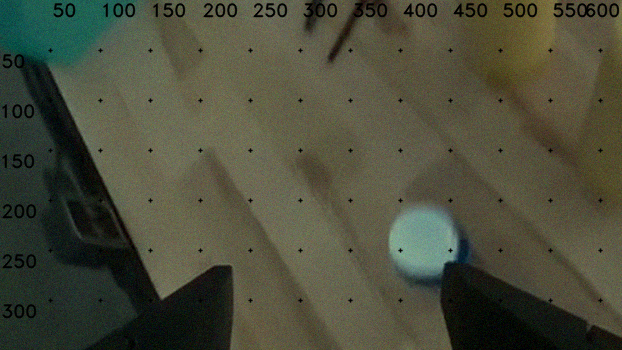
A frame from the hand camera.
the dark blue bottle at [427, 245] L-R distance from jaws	Right 4.1 cm.
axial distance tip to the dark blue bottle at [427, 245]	8.9 cm.
